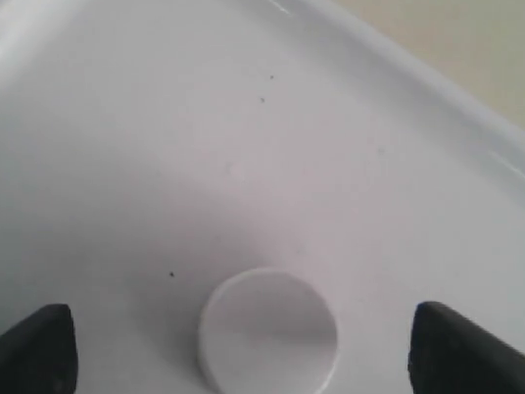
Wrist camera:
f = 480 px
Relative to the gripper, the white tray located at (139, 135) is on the left.
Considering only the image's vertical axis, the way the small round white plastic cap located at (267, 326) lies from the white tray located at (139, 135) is down.
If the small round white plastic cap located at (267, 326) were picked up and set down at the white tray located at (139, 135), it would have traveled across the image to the left.
